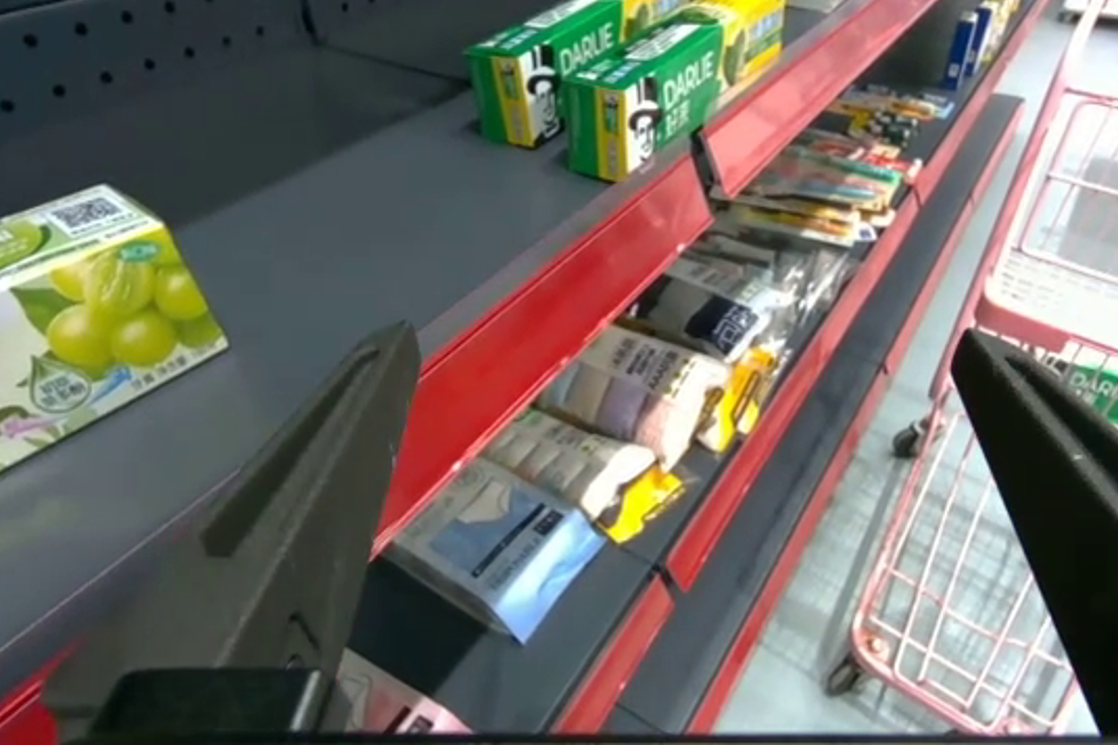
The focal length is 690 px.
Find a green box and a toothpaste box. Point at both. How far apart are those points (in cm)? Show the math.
Green box: at (522, 63), depth ≈ 31.2 cm
Toothpaste box: at (643, 97), depth ≈ 29.2 cm
Difference in the image plane ≈ 6.0 cm
Depth difference = 31.2 - 29.2 = 2.0 cm
Distance = √(difference in the image plane² + depth difference²) = √(6.0² + 2.0²) = 6.3 cm
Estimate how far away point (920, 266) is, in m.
1.62
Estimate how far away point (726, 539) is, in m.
1.09
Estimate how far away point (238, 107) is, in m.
0.40
